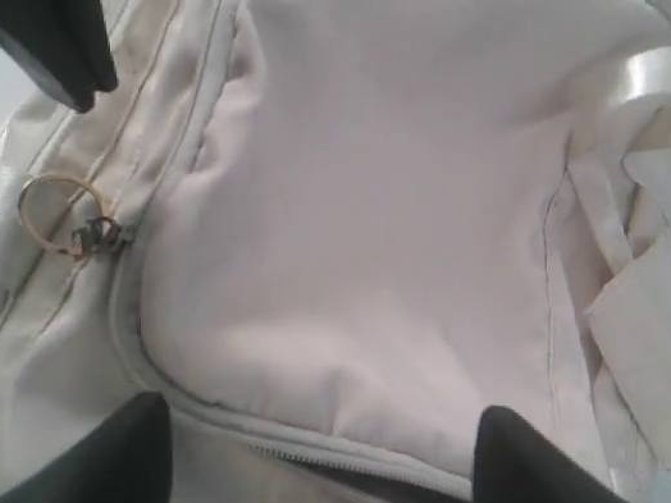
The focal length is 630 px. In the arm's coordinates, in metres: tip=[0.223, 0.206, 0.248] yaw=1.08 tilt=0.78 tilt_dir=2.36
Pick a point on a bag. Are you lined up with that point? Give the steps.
Bag: at (370, 223)
Where the gripper would land if lowered vertically: (243, 481)
Error right in the image ≈ 0.055 m
Error up in the image ≈ 0.113 m
Image right, in the arm's axes = (cos(yaw), sin(yaw)) = (cos(1.08), sin(1.08)) = (0.471, 0.882)
Image up, in the arm's axes = (-sin(yaw), cos(yaw)) = (-0.882, 0.471)
Move = error right × image right + error up × image up = 0.055 × (0.471, 0.882) + 0.113 × (-0.882, 0.471) = (-0.074, 0.102) m
New position = tip + move = (0.223, 0.206) + (-0.074, 0.102) = (0.149, 0.308) m
Length of the move = √((-0.074)² + 0.102²) = 0.126 m
Lined up (within 0.02 m)? 0.126 ≥ 0.02, so no
